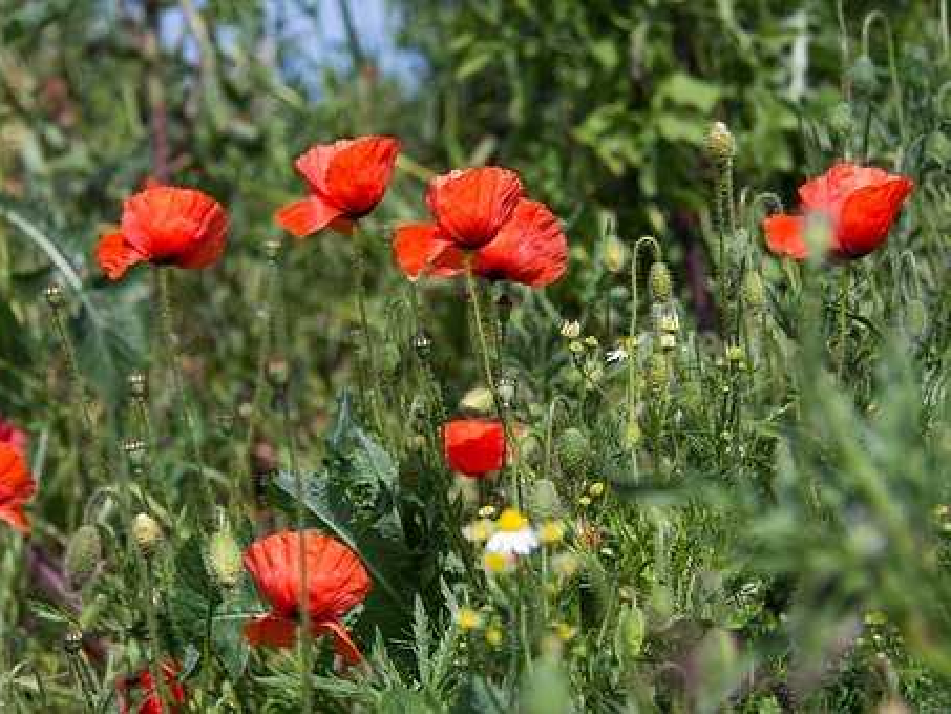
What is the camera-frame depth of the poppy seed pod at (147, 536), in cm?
134.3
